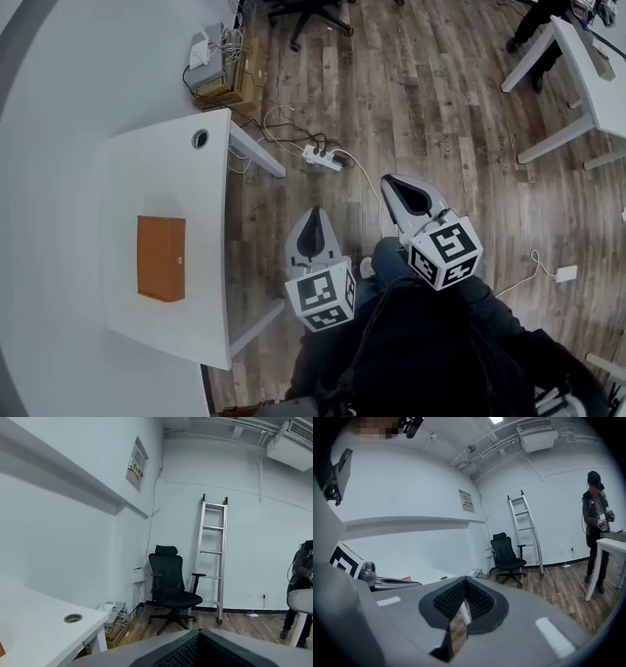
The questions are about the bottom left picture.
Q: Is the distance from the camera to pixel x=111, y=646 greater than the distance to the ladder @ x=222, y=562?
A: no
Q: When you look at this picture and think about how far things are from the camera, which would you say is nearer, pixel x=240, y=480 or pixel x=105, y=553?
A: Pretty sure it's pixel x=105, y=553.
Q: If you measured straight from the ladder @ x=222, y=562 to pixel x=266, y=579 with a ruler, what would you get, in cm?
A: 98 cm
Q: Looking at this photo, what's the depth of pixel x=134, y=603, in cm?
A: Looks like 193 cm.
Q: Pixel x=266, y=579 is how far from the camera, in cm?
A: That's 168 cm.
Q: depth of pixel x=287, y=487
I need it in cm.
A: The depth is 168 cm.
